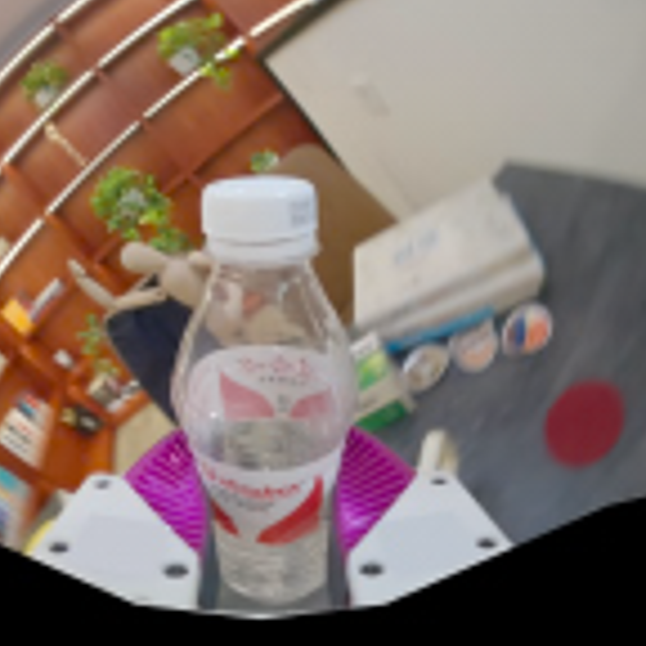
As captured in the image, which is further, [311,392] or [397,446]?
[397,446]

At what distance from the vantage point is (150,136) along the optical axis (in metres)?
2.009

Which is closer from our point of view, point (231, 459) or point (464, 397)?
point (231, 459)

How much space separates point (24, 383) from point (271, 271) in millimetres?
2940

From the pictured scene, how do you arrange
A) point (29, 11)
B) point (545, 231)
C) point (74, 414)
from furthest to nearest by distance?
point (74, 414)
point (29, 11)
point (545, 231)

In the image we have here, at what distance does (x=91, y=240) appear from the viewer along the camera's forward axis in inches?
83.81

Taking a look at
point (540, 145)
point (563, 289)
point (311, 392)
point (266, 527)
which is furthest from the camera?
point (540, 145)

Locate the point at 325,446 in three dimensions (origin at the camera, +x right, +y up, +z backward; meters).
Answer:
(0.001, -0.034, -0.104)

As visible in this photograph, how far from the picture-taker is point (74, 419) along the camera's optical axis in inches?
96.10

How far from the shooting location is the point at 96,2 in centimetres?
148.6

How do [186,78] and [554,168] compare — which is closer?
[554,168]

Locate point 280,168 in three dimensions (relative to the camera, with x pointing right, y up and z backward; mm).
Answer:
(-110, 420, -1009)

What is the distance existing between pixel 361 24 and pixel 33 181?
2257mm

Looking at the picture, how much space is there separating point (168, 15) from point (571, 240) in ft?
7.888

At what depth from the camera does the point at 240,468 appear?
0.100m

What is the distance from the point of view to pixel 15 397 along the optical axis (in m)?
1.985

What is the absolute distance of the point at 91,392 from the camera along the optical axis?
2.467 meters

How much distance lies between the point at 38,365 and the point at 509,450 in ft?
9.045

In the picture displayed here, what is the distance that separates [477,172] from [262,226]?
31.13 inches

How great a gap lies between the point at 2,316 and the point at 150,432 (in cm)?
129.9

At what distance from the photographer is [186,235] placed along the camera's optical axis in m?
2.327

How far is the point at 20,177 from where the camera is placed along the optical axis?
5.607 feet

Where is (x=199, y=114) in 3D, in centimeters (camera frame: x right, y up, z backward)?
(-72.9, 126.5, -206.7)
